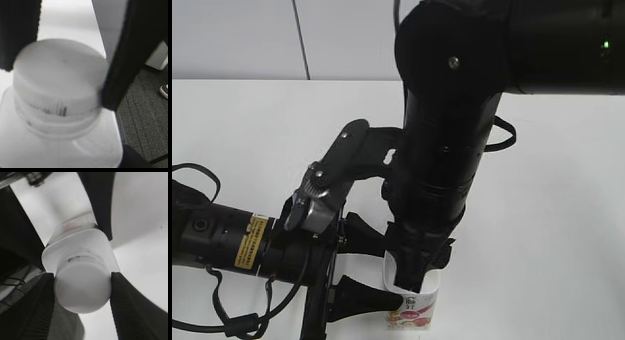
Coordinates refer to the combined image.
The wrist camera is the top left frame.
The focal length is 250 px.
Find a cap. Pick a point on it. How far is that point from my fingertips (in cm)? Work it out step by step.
Where the fingertips would meet: at (57, 165), depth ≈ 12.0 cm
Cap: at (60, 74), depth ≈ 9.5 cm
Forward = object depth − fingertip depth = 9.5 − 12.0 = -2.5 cm
Right of the fingertips ≈ 0.0 cm
Down from the fingertips ≈ -4.2 cm
Straight-line distance = √(forward² + right² + down²) = √((-2.5)² + 0.0² + (-4.2)²) = 4.9 cm
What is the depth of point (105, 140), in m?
0.10
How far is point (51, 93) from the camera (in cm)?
8.8
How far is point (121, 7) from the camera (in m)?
0.57
